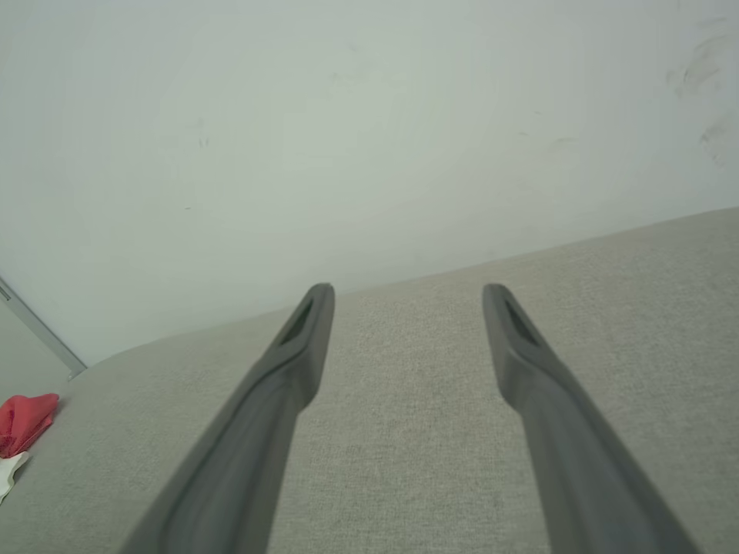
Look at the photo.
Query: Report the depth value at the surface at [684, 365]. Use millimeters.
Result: approx. 235 millimeters
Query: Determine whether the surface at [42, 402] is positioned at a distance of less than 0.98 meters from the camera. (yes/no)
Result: yes
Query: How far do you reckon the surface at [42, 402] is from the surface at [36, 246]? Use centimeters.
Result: approx. 48.6 centimeters
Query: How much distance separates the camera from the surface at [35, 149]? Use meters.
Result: approx. 0.743 meters
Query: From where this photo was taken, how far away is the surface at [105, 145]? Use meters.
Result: approx. 0.706 meters
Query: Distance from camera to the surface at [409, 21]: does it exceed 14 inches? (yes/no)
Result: yes
